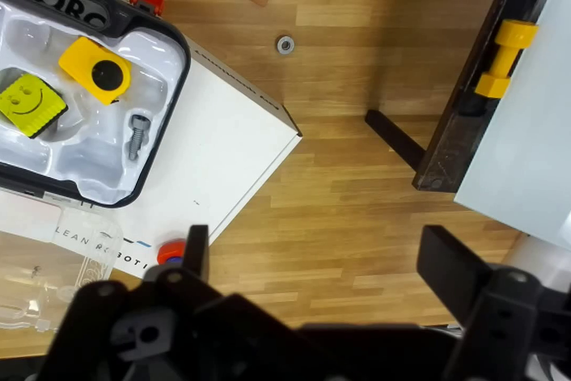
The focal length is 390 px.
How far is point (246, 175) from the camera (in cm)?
54.7
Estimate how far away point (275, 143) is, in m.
0.522
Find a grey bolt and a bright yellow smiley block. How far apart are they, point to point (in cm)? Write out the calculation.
Grey bolt: at (140, 123), depth ≈ 42.9 cm
Bright yellow smiley block: at (30, 103), depth ≈ 40.2 cm
Offset in the image plane ≈ 10.8 cm
Depth offset = 42.9 − 40.2 = 2.7 cm
Total distance = √(offset in the image plane² + depth offset²) = √(10.8² + 2.7²) = 11.1 cm
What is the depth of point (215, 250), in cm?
76.9
